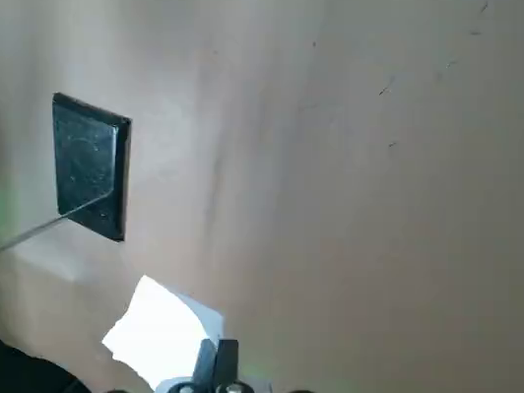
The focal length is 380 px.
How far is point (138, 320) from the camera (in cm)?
18.0
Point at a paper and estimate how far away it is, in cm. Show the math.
Pixel: (162, 327)
Opposite edges: (139, 376), (188, 297)
Apparent size = √((188 - 139)² + (376 - 297)²) = 93 px
True size ≈ 4.1 cm
Depth = focal length × true size / apparent size = 380 × 4.1 / 93 = 16.8 cm
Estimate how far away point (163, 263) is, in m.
0.62
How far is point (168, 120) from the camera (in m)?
0.50
